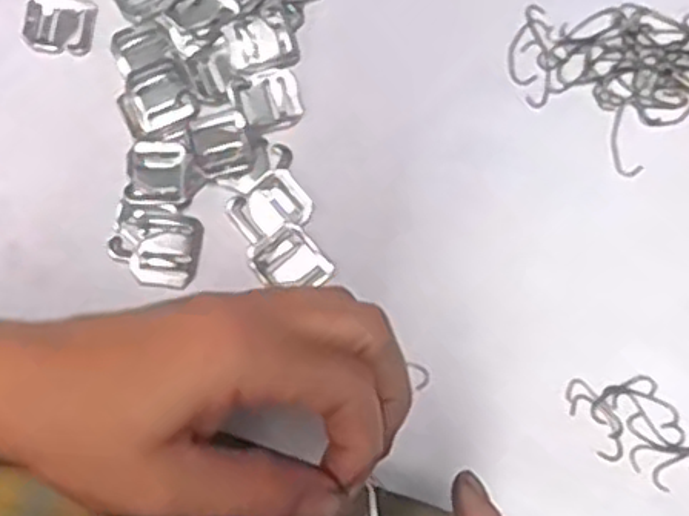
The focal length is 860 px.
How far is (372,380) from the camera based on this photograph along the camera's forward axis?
0.260 metres

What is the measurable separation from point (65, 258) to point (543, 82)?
0.837 feet

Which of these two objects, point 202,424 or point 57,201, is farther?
point 57,201

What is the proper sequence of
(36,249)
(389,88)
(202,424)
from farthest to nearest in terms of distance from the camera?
(389,88) → (36,249) → (202,424)

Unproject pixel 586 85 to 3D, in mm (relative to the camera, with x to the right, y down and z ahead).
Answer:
(122, -88, 449)

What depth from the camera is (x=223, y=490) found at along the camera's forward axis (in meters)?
0.249

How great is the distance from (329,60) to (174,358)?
242 mm

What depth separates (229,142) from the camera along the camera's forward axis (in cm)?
41.7

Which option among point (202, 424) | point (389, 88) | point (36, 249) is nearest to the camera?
point (202, 424)

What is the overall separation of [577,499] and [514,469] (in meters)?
0.030

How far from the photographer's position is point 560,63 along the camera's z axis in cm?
45.0

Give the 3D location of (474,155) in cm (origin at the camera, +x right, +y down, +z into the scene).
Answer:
(6.4, -5.1, 43.3)

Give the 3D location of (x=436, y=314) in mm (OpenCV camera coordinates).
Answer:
(42, 26, 407)

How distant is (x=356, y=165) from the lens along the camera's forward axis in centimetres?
42.6

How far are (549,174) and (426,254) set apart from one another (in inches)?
2.97

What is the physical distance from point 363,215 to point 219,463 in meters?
0.192

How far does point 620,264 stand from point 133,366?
0.868ft

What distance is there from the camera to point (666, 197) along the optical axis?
435 millimetres

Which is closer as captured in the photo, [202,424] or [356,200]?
[202,424]

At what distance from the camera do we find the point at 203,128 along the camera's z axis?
419 millimetres

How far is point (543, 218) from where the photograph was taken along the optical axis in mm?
425

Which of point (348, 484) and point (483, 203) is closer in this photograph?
point (348, 484)

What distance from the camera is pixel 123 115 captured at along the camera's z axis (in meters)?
0.417
